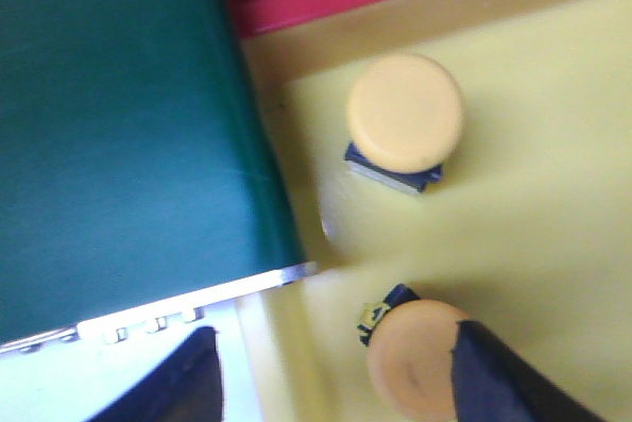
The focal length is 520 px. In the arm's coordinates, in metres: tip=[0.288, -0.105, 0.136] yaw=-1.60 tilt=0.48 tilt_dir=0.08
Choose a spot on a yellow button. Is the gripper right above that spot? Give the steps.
Yellow button: pixel (405, 103)
Where the gripper would land: (362, 327)
Offset right in the picture ≈ 0.017 m
Offset up in the picture ≈ 0.076 m
Picture right, in the arm's axes = (cos(yaw), sin(yaw)) = (cos(-1.60), sin(-1.60)) = (-0.029, -1.000)
Picture up, in the arm's axes = (-sin(yaw), cos(yaw)) = (1.000, -0.029)
Move = offset right × picture right + offset up × picture up = 0.017 × (-0.029, -1.000) + 0.076 × (1.000, -0.029) = (0.076, -0.019) m
Target = tip + move = (0.288, -0.105) + (0.076, -0.019) = (0.364, -0.124) m
Length of the move = √(0.076² + (-0.019)²) = 0.078 m
Lined up (within 0.02 m)? 0.078 ≥ 0.02, so no
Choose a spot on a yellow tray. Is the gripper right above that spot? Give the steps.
Yellow tray: pixel (546, 234)
Where the gripper would land: (362, 327)
Offset right in the picture ≈ 0.084 m
Offset up in the picture ≈ 0.038 m
Picture right, in the arm's axes = (cos(yaw), sin(yaw)) = (cos(-1.60), sin(-1.60)) = (-0.029, -1.000)
Picture up, in the arm's axes = (-sin(yaw), cos(yaw)) = (1.000, -0.029)
Move = offset right × picture right + offset up × picture up = 0.084 × (-0.029, -1.000) + 0.038 × (1.000, -0.029) = (0.036, -0.085) m
Target = tip + move = (0.288, -0.105) + (0.036, -0.085) = (0.324, -0.190) m
Length of the move = √(0.036² + (-0.085)²) = 0.092 m
Lined up (within 0.02 m)? 0.092 ≥ 0.02, so no
